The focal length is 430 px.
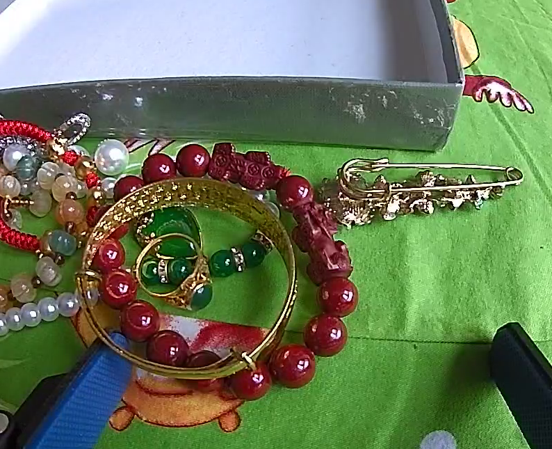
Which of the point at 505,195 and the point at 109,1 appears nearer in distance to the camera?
the point at 505,195

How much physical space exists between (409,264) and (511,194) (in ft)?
0.164

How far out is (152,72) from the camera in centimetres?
18.9

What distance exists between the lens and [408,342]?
11.1cm

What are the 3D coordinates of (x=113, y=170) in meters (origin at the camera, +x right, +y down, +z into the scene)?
(-0.061, -0.019, 0.151)

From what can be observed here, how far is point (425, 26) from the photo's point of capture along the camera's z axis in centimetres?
17.4

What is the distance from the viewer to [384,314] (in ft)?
0.382

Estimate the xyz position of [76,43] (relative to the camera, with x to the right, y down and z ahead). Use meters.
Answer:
(-0.119, -0.104, 0.217)

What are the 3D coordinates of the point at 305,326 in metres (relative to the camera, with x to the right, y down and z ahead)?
(0.008, 0.027, 0.111)

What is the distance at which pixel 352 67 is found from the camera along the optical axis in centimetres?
17.8

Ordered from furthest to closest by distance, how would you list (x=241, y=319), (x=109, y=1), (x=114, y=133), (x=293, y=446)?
(x=109, y=1), (x=114, y=133), (x=241, y=319), (x=293, y=446)

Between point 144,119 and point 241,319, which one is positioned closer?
point 241,319

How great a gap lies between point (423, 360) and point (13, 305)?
131 millimetres

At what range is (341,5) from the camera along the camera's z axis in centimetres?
21.2

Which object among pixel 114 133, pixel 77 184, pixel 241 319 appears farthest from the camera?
pixel 114 133

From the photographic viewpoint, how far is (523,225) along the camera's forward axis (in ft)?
0.419

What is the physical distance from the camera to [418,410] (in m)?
0.100

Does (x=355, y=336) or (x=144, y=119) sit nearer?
(x=355, y=336)

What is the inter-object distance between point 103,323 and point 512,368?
0.366 feet

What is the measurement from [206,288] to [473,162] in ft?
0.343

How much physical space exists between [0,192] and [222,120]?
0.090 meters

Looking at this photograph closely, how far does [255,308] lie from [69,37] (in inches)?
8.29

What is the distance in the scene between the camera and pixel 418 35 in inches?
7.31
